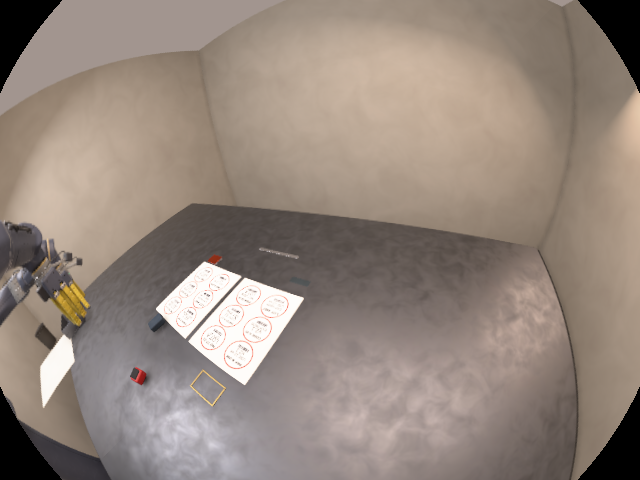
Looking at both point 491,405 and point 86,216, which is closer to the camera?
point 491,405

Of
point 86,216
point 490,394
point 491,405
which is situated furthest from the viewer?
point 86,216

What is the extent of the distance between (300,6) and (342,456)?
9.608 ft

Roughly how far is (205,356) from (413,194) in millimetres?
2131

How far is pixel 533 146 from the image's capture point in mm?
1077

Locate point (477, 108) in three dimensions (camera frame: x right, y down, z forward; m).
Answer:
(1.347, -1.125, 1.210)

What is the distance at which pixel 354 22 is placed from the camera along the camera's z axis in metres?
1.17

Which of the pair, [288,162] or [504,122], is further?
[288,162]

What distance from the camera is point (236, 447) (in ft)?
0.93

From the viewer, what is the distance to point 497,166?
139.2 cm

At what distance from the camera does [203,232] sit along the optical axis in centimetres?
111.9

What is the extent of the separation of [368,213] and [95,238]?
3.15 meters

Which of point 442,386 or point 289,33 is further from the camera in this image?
point 289,33

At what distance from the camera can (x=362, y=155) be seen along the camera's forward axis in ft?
6.55

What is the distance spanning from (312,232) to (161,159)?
7.828ft

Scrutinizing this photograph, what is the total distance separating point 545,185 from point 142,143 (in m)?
4.35

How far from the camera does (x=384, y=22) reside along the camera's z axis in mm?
1079

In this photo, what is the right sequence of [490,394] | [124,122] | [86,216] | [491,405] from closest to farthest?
[491,405] < [490,394] < [86,216] < [124,122]

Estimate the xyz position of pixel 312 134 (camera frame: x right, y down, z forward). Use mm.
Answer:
(-80, -1131, 2083)

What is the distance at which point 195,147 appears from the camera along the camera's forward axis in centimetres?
238.6

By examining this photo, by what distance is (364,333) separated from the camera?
1.694 ft

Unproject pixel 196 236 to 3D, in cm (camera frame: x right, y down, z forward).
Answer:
(-72.0, -2.0, 109.4)

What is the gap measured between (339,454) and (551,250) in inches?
100.83
